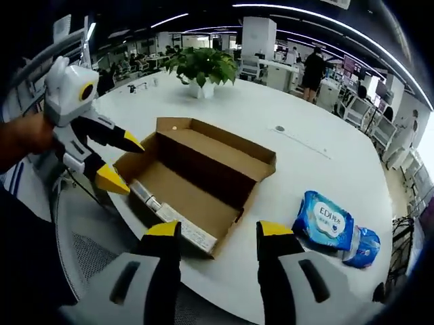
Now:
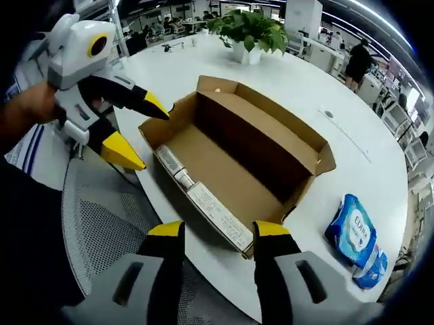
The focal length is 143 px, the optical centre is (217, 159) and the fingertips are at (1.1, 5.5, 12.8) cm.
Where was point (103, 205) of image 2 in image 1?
[90, 238]
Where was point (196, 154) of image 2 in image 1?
[161, 184]
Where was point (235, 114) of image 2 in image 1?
[189, 147]
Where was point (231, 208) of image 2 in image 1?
[192, 220]
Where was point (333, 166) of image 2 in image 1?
[274, 171]
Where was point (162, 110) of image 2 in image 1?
[138, 145]
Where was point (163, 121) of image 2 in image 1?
[136, 156]
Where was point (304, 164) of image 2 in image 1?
[249, 175]
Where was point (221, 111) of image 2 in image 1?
[177, 146]
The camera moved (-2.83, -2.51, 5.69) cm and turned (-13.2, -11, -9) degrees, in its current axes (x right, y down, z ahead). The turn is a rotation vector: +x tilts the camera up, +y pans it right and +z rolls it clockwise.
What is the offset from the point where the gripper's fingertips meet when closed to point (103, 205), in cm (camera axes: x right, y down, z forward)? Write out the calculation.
In image 1: (90, 238)
Lens distortion: too large to triangulate
Estimated depth: about 17.8 cm
Right of the camera: about -19.6 cm
Down from the camera: about 7.9 cm
From the fingertips = (right, down, depth) - fingertips = (-19.6, 7.9, 17.8) - (1.1, 5.5, 12.8) = (-20.7, 2.4, 5.0) cm
Between the fingers? no
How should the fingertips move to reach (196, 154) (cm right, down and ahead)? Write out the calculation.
In image 1: (161, 184)
Lens distortion: too large to triangulate
Estimated depth: about 30.9 cm
Right of the camera = (x - centre x) * depth / focal length = (196 - 217) * 30.9 / 143 = -4.5 cm
Down from the camera = (y - centre y) * depth / focal length = (154 - 159) * 30.9 / 143 = -1.1 cm
From the fingertips = (right, down, depth) - fingertips = (-4.5, -1.1, 30.9) - (1.1, 5.5, 12.8) = (-5.6, -6.6, 18.1) cm
Between the fingers? no
